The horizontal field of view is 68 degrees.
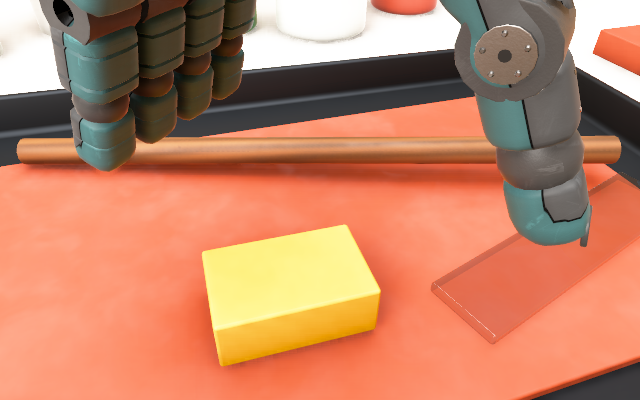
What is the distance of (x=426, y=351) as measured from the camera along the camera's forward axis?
0.27 metres

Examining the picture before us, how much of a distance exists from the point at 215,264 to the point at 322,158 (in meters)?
0.14

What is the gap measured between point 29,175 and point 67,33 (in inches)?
10.45

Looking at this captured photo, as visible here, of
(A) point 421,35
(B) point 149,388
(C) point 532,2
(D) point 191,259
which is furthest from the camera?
(A) point 421,35

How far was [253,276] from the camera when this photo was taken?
0.26 metres

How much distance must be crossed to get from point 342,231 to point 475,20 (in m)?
0.17

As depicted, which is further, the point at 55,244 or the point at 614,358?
the point at 55,244

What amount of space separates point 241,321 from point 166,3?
0.15 m

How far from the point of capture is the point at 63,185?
382mm

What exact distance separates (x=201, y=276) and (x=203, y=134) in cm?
19.5

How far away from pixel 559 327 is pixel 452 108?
27.4 cm

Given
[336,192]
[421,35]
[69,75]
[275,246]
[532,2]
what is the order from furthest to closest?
[421,35]
[336,192]
[275,246]
[69,75]
[532,2]

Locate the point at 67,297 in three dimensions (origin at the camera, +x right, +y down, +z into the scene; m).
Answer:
(-0.154, 0.060, 0.293)

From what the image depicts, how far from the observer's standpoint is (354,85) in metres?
0.53

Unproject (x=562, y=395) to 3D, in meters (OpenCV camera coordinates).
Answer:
(0.130, 0.105, 0.256)

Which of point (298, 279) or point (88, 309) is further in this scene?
point (88, 309)

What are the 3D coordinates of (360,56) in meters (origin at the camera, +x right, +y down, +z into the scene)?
(0.055, -0.195, 0.650)

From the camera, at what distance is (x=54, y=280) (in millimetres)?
304

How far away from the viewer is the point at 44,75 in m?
0.59

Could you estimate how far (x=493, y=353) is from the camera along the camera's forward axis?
26.7cm

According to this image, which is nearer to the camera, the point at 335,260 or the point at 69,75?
the point at 69,75

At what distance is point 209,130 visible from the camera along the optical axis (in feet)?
1.54

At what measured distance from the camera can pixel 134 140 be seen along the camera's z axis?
0.738 feet
